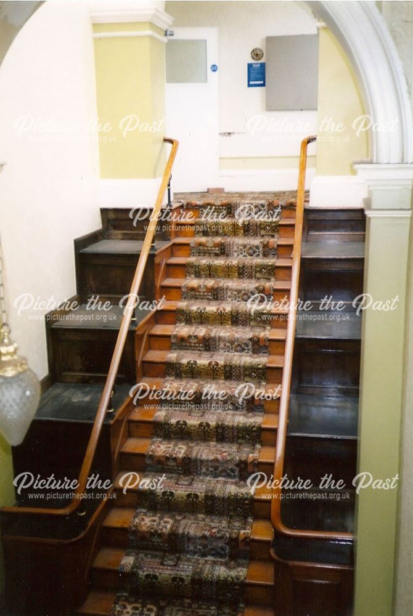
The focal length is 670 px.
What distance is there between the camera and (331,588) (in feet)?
14.3

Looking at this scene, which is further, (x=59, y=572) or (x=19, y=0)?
(x=59, y=572)

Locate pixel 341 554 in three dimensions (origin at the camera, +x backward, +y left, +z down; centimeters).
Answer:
(-449, -90, 165)

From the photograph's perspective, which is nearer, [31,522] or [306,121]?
[31,522]

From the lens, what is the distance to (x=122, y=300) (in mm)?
6551

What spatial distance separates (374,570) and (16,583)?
7.92 feet

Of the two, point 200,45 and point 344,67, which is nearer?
point 344,67

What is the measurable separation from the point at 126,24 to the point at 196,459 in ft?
14.6

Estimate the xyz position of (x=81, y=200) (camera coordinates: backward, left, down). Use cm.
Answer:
(-674, 125, -108)

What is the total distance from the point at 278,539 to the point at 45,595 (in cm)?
163

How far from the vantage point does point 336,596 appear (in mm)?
4379

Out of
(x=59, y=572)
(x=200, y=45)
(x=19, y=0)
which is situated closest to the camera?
(x=19, y=0)

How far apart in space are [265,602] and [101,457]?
1.62 meters

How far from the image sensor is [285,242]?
6.66 m

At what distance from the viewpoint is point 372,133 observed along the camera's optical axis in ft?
10.5

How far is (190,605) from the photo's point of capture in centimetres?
459

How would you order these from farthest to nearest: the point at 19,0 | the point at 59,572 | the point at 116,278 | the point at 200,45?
the point at 200,45 → the point at 116,278 → the point at 59,572 → the point at 19,0

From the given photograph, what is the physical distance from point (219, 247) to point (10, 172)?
2.40 meters

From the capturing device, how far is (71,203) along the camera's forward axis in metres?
6.44

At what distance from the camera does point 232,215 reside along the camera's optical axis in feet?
23.6

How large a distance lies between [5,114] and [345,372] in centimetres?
349

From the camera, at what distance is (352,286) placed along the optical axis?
6434mm

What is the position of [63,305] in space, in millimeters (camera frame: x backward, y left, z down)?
(-6230, 1325, -26)
